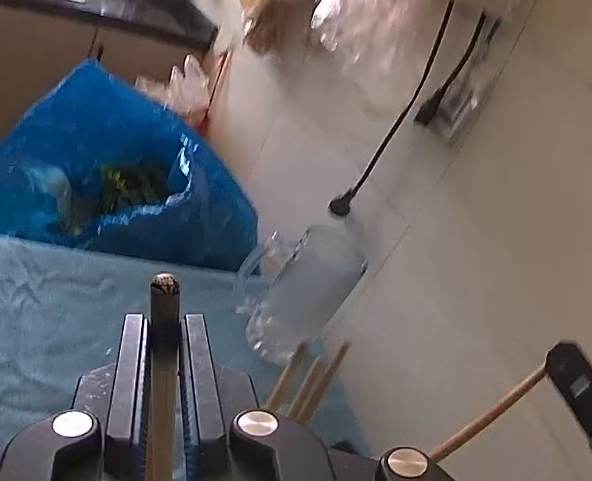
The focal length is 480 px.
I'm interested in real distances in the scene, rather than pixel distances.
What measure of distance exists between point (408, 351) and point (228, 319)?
10.22 inches

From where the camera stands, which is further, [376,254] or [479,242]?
[376,254]

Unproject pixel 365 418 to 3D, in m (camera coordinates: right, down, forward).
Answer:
(0.116, 0.264, 0.688)

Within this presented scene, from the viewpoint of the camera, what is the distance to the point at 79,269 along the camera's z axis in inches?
19.85

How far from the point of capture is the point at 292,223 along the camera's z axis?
0.917 meters

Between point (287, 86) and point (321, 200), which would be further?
point (287, 86)

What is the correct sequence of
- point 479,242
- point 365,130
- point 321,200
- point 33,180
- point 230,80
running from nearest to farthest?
point 479,242, point 33,180, point 365,130, point 321,200, point 230,80

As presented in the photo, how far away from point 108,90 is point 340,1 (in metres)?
0.380

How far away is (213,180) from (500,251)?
45.3 centimetres

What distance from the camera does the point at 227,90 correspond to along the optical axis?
121.3cm

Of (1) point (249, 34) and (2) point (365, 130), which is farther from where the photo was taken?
(1) point (249, 34)

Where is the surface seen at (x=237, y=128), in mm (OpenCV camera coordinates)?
(-136, -272, 1140)

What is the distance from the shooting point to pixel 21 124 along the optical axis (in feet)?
1.954

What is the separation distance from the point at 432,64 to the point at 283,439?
0.670m

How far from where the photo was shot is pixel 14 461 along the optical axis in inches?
2.42

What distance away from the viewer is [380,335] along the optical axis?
2.287ft

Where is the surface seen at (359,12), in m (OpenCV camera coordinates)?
(0.104, -0.314, 0.624)

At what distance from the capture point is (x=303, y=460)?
74mm

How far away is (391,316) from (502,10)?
434 mm

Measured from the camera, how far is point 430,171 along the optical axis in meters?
0.659

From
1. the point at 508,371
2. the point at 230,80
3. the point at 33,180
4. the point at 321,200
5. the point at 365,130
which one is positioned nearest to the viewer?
the point at 508,371

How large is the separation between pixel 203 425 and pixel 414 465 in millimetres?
38

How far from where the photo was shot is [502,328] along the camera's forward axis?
538 mm
